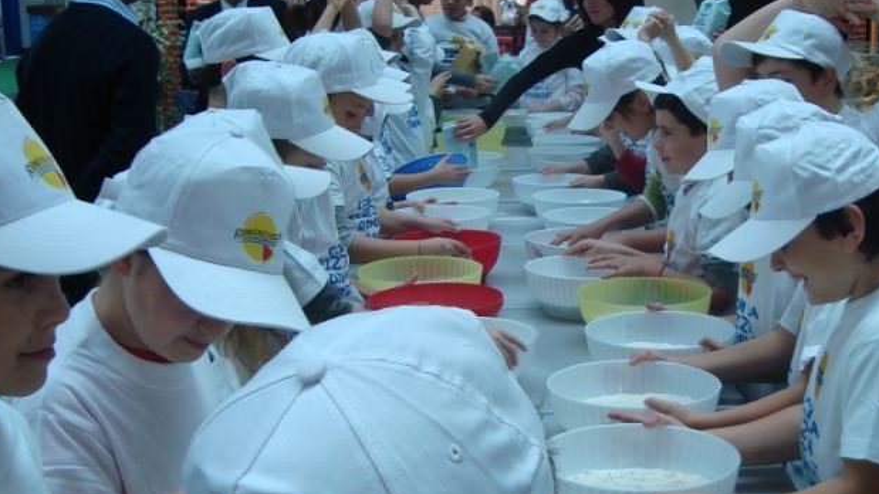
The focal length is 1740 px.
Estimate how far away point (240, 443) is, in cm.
139.7
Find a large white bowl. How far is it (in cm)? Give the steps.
Position in the image: (632, 454)
Edges: (557, 486), (736, 450)
Size in pixels = √((736 − 557)² + (486 − 450)²) = 183 px
Actual size ≈ 26.2 cm
Depth = focal length × actual size ÷ size in pixels = 1740 × 26.2 ÷ 183 = 249.1 cm
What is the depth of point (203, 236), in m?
2.055
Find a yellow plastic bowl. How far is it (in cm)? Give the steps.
Position in the image: (641, 295)
Edges: (580, 298), (709, 293)
Size in pixels = √((709 − 580)² + (298 − 293)²) = 129 px
Actual size ≈ 25.0 cm
Depth = focal length × actual size ÷ size in pixels = 1740 × 25.0 ÷ 129 = 337.2 cm
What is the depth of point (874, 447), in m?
2.253
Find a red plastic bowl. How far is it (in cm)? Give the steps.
Position in the image: (440, 297)
Edges: (368, 295), (501, 298)
Size in pixels = √((501 − 368)² + (298 − 295)²) = 133 px
Actual size ≈ 24.4 cm
Depth = focal length × actual size ÷ size in pixels = 1740 × 24.4 ÷ 133 = 319.2 cm
